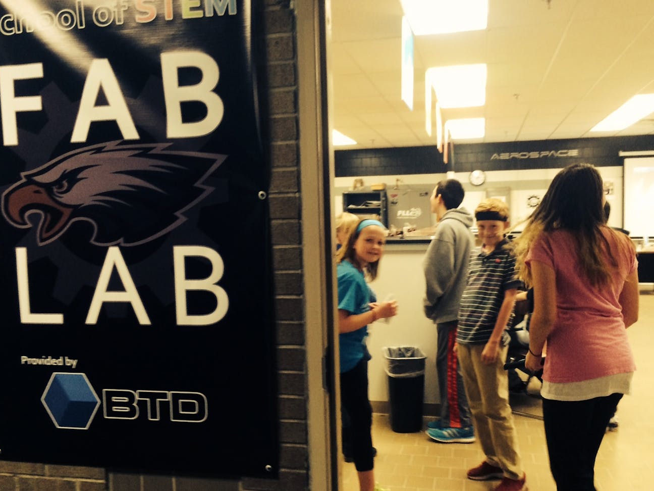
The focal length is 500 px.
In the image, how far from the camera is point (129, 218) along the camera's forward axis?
4.59 ft

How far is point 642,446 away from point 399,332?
5.81ft

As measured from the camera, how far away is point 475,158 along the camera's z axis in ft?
38.5

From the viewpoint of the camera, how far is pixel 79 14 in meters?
1.38

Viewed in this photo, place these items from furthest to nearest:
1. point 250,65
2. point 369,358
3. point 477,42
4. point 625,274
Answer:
point 477,42 → point 369,358 → point 625,274 → point 250,65

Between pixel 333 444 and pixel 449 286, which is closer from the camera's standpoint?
pixel 333 444

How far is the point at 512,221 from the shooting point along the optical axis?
11.5 meters

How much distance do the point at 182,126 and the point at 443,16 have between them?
354 centimetres

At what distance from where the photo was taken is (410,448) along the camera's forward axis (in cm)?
333

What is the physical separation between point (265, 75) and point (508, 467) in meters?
2.42

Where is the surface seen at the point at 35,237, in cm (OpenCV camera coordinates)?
(-84, -2, 145)

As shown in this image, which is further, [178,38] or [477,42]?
[477,42]

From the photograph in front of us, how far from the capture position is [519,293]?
369 cm

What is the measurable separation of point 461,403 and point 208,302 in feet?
8.59

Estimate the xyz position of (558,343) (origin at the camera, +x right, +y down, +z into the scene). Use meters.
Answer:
(0.86, 0.36, 1.83)

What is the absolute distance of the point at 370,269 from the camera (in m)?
2.60

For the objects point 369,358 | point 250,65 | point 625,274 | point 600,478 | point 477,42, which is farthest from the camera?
point 477,42

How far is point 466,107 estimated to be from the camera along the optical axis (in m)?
7.71

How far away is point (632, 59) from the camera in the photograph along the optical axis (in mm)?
5361

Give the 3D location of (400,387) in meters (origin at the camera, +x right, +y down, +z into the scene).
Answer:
(0.52, 1.00, 3.53)

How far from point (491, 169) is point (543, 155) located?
1.18 m

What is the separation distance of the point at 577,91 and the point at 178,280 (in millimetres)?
6988

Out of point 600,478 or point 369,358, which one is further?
point 600,478
